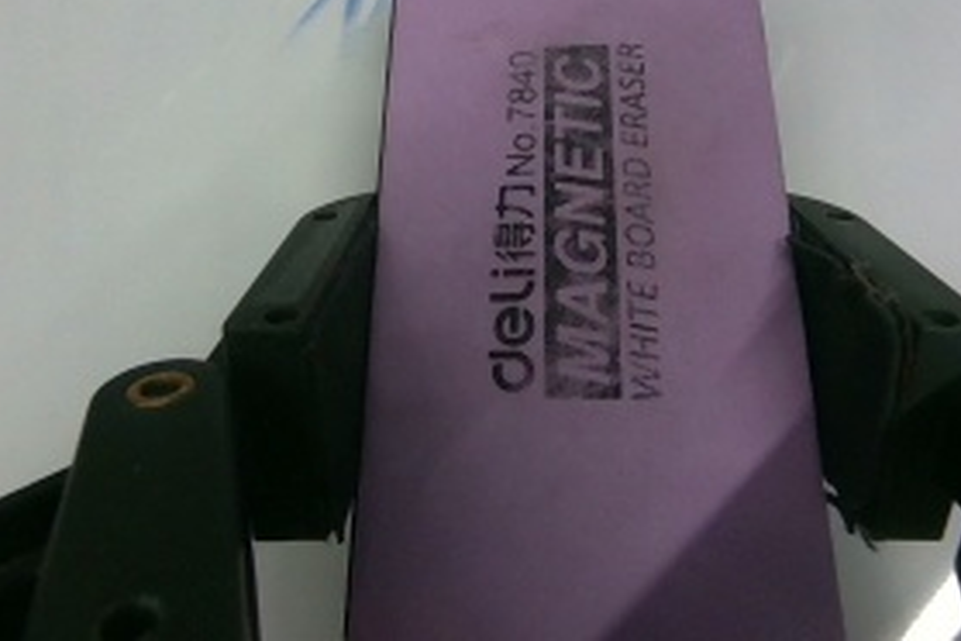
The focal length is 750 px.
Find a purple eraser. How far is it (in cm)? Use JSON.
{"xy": [590, 504], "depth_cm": 7.4}
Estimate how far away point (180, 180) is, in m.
0.133
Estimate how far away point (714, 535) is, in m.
0.072
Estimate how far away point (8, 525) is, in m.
0.062
